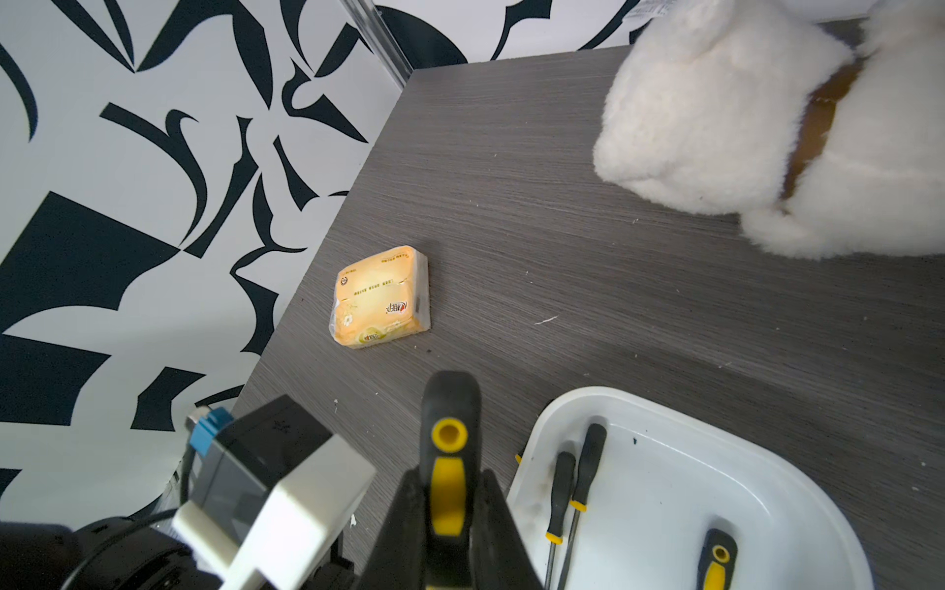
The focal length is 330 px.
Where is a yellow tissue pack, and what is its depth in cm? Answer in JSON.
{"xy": [380, 298], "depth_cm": 40.5}
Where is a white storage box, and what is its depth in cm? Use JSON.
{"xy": [680, 475], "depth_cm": 23.9}
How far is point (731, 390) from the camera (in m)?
0.243
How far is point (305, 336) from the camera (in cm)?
52.7
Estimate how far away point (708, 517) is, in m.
0.224
